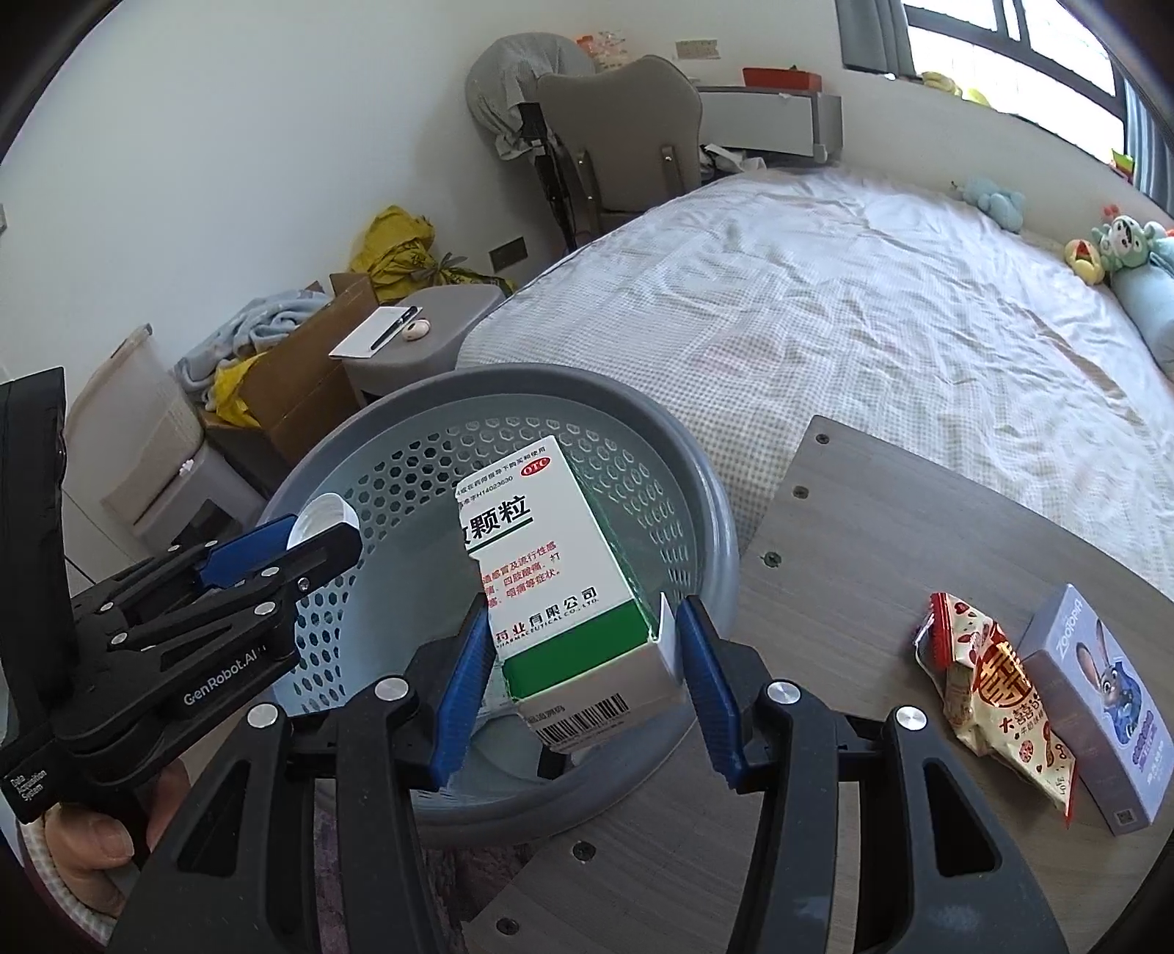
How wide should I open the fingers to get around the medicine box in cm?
3.7 centimetres
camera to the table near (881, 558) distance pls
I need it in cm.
17.5 centimetres
